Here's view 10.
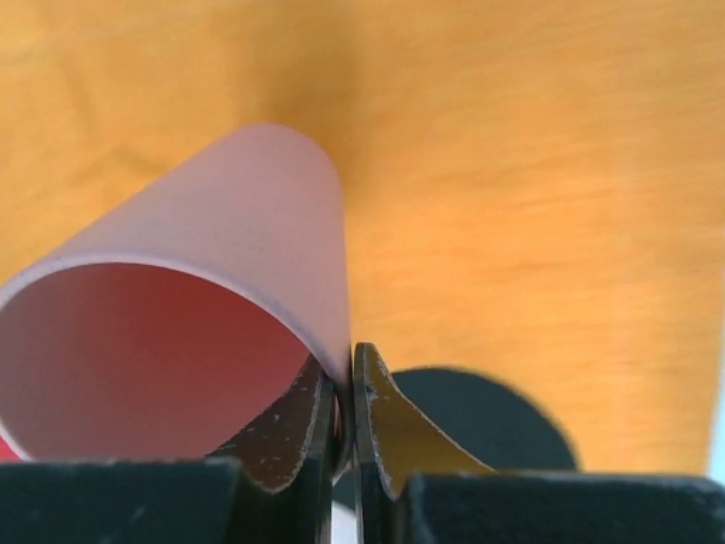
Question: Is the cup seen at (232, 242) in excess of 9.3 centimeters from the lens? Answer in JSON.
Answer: {"value": true}

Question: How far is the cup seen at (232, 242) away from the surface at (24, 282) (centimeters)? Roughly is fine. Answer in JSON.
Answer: {"value_cm": 4}

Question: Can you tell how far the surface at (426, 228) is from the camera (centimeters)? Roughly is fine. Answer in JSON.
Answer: {"value_cm": 27}

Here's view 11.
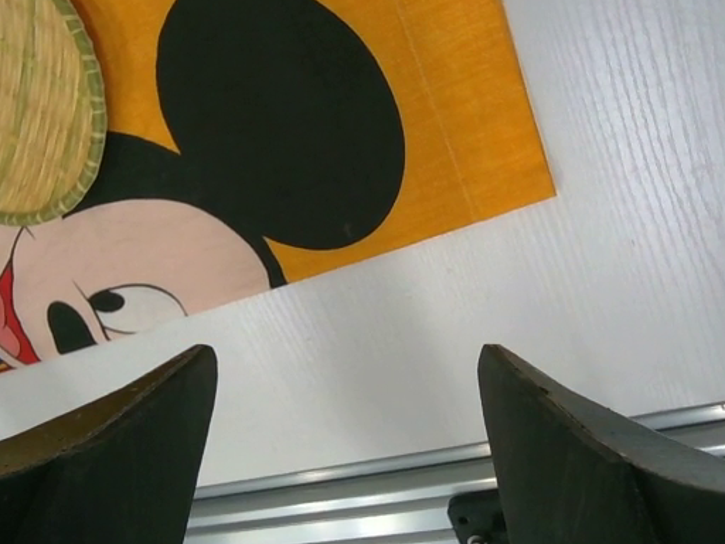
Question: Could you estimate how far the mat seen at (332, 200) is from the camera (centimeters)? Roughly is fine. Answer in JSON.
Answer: {"value_cm": 33}

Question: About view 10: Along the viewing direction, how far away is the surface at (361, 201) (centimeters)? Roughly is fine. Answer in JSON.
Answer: {"value_cm": 26}

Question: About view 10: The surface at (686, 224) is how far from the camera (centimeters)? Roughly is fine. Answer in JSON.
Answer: {"value_cm": 25}

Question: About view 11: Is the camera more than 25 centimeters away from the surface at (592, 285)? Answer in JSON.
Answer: {"value": true}

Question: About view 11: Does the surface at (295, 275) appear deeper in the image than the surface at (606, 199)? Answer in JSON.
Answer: {"value": true}

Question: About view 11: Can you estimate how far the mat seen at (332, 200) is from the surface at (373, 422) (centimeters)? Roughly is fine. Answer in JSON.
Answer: {"value_cm": 16}

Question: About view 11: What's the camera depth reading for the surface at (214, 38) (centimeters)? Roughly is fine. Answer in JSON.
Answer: {"value_cm": 31}

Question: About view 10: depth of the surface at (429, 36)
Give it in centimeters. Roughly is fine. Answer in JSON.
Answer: {"value_cm": 23}

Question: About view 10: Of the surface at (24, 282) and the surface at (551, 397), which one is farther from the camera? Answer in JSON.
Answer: {"value": "surface at (551, 397)"}

